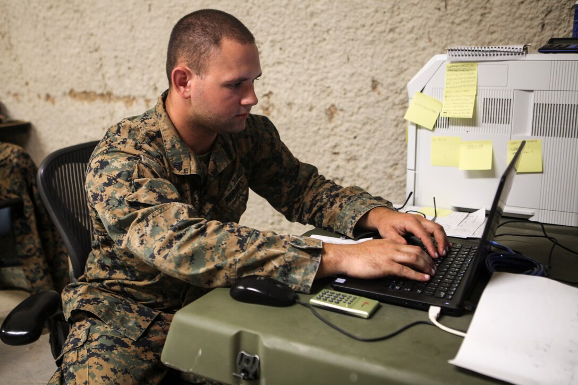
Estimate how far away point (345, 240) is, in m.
1.193
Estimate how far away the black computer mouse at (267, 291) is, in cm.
86.5
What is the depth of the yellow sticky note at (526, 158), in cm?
128.4
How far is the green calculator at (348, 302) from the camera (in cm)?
84.4
